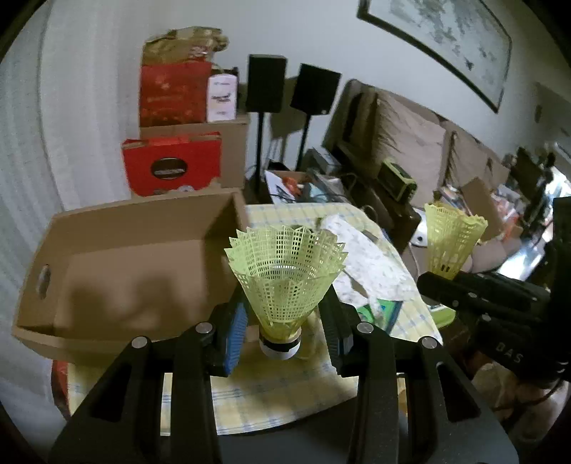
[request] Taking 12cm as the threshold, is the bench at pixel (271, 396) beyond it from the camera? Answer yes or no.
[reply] yes
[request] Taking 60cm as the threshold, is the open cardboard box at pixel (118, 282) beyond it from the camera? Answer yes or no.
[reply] no
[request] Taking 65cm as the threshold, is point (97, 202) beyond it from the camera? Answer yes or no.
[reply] no
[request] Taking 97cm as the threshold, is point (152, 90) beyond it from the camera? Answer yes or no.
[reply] no
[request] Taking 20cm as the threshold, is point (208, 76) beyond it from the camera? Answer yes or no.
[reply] yes
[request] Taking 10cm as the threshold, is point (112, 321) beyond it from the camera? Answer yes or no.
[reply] yes
